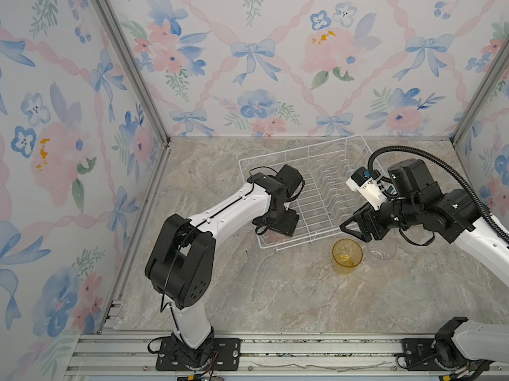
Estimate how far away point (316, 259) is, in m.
0.92
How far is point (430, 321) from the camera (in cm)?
81.0
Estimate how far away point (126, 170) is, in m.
1.00
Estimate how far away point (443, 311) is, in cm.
82.7
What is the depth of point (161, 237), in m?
0.49
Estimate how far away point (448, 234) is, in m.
0.51
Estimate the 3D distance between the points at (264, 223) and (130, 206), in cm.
51.7
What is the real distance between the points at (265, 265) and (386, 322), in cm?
36.5
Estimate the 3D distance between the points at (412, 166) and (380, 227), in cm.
15.4
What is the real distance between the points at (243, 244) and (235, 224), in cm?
41.4
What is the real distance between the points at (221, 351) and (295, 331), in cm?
19.1
